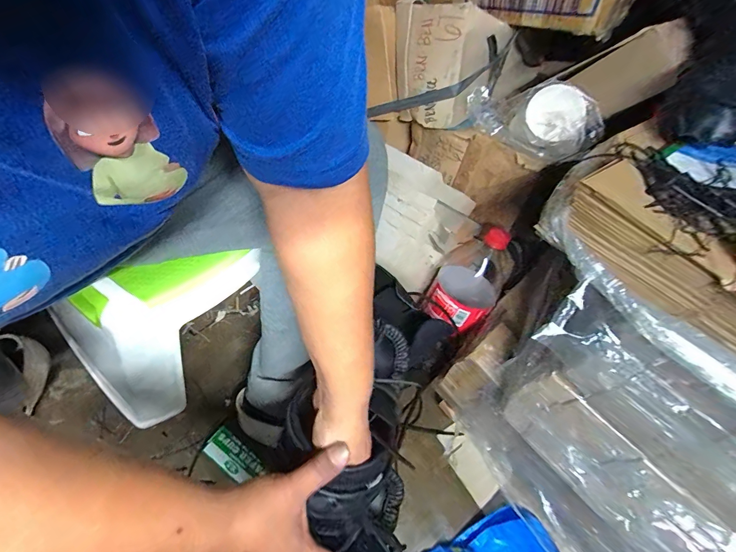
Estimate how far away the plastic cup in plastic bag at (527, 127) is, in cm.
51.6
